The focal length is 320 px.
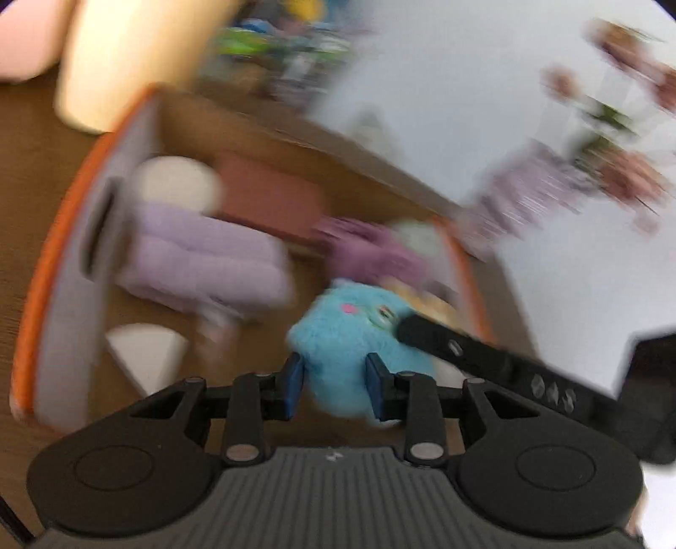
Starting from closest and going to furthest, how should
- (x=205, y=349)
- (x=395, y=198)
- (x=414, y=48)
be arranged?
(x=205, y=349), (x=395, y=198), (x=414, y=48)

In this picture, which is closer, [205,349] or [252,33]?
[205,349]

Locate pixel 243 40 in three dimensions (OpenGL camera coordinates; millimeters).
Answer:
(-699, 1817, -1788)

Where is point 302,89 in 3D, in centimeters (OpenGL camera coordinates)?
(-20.6, 119.2, -168.8)

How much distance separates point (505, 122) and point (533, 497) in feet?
3.24

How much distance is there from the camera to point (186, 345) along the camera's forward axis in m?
0.17

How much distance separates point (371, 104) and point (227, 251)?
1.41m

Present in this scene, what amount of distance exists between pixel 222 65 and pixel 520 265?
237.4cm

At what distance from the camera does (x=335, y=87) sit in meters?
1.63

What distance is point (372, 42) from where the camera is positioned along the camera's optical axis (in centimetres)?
142.1

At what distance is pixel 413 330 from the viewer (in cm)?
15.7

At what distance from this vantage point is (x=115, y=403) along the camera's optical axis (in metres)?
0.12

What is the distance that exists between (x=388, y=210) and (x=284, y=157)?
122 mm

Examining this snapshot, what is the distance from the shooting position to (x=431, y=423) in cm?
6.8

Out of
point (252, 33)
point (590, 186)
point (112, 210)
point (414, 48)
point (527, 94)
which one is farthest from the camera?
point (252, 33)

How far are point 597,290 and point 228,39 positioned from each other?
265.2 centimetres

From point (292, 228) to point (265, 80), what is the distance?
6.096 feet

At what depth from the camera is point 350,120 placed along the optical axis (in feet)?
4.63

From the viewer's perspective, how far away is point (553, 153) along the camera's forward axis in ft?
1.31

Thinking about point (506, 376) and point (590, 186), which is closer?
point (506, 376)

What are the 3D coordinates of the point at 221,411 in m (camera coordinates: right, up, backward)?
(-0.035, -0.039, -0.086)

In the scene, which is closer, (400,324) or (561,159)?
(400,324)

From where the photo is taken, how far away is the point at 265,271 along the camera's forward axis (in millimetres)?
187
